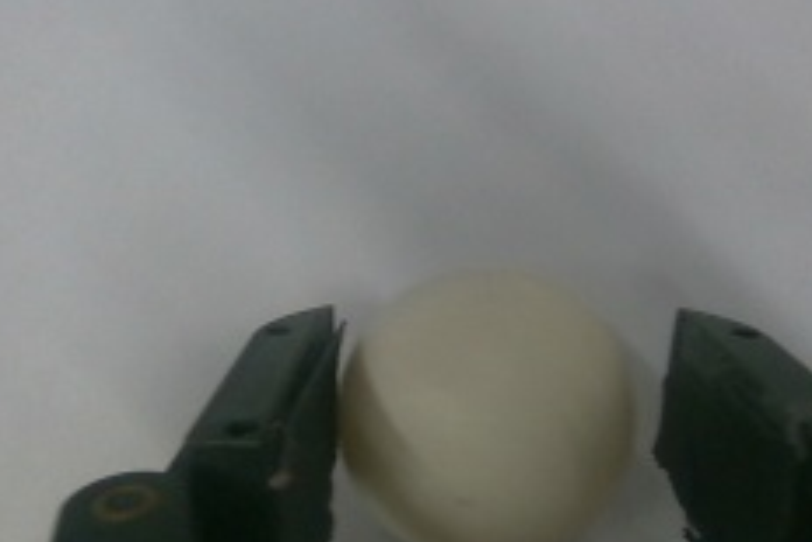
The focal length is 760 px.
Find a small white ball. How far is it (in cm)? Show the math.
Position in the image: (484, 396)
Opposite edges: (344, 419), (631, 419)
Size in the image = 631 - 344 = 287 px
Real size ≈ 3.1 cm
Distance from the camera = focal length · real size / size in the image = 760 · 3.1 / 287 = 8.2 cm
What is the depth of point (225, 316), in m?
0.126
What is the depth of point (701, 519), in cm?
8.6
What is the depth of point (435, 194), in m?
0.132
